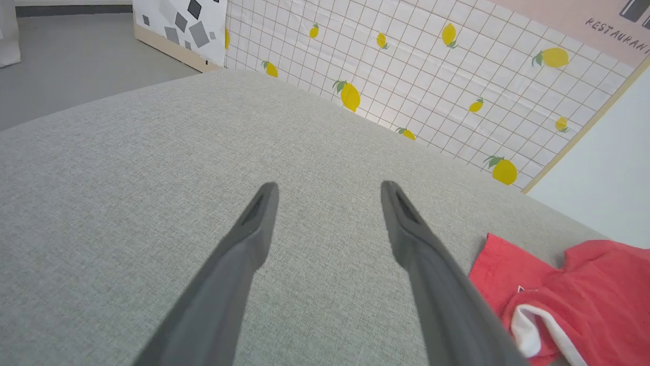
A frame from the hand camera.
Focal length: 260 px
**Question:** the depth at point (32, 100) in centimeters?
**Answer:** Approximately 67.1cm.

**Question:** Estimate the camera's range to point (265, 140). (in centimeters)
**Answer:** That's 28.9cm.

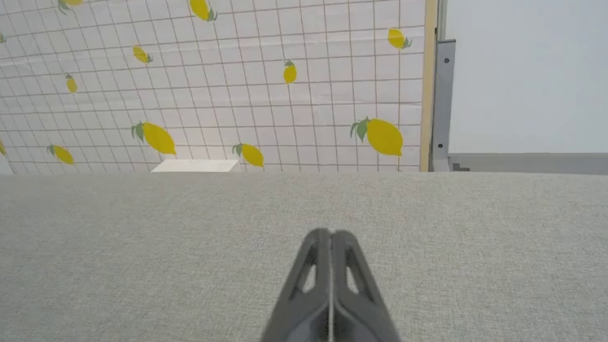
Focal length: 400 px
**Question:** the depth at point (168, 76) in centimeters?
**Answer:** Approximately 89.9cm.

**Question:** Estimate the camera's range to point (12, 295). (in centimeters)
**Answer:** That's 30.4cm.

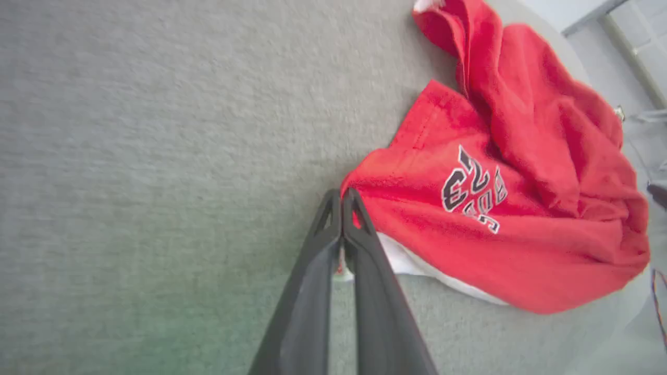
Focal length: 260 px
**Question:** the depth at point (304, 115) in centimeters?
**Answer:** Approximately 13.7cm.

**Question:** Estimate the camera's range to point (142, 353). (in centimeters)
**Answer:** That's 8.5cm.

